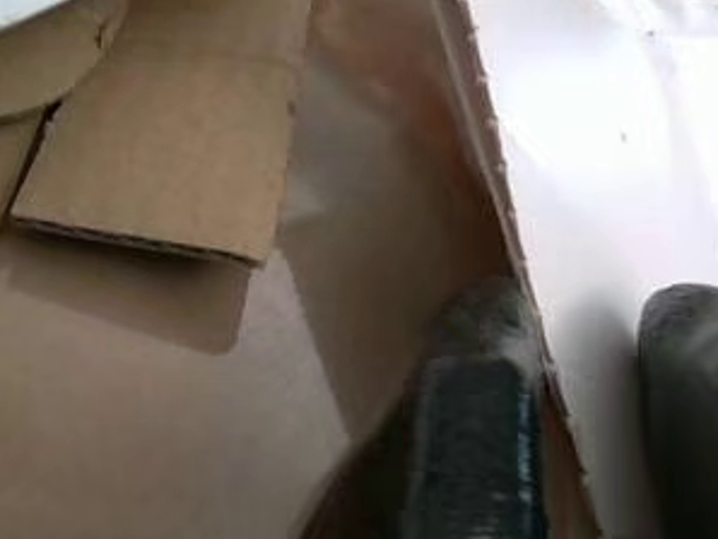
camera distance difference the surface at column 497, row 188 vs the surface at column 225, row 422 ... 2.1 cm
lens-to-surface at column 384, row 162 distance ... 12.9 cm
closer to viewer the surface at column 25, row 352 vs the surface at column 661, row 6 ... the surface at column 25, row 352
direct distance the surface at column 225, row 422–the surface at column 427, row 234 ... 3.8 cm
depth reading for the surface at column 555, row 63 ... 13.0 cm
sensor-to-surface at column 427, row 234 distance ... 12.2 cm
